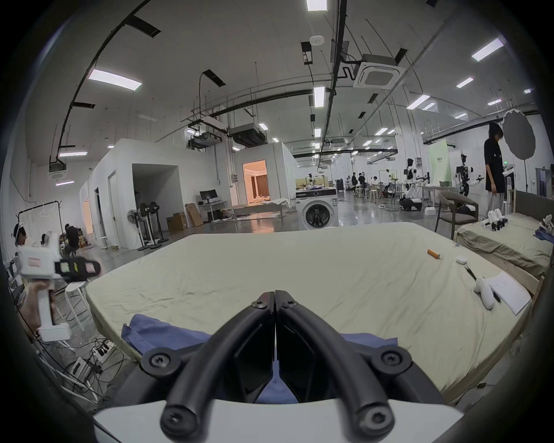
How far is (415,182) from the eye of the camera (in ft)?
11.60

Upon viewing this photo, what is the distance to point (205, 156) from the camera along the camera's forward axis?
6472 mm

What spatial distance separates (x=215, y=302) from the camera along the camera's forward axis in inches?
18.82

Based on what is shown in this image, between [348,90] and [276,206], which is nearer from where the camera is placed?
[276,206]

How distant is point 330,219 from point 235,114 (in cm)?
759.5

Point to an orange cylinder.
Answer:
[432, 253]

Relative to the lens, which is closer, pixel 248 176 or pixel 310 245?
pixel 310 245

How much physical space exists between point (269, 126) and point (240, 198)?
4.58m

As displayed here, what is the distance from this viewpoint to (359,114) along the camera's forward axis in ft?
24.47

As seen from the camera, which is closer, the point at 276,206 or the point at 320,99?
the point at 276,206

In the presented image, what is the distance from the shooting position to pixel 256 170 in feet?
24.83

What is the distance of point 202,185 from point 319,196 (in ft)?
18.49

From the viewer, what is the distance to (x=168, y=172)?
201.98 inches

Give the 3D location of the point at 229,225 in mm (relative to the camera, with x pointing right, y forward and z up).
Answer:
(-1573, 5238, -128)

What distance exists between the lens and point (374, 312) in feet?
1.11

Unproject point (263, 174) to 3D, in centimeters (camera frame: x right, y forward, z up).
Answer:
(-65.7, 755.0, 226.4)

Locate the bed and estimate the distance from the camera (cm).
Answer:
(270,270), 67.5 cm

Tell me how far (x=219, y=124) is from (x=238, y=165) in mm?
2748

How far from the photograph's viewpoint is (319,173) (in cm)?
825.9

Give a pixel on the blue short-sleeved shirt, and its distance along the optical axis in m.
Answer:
[161,334], 0.294 m
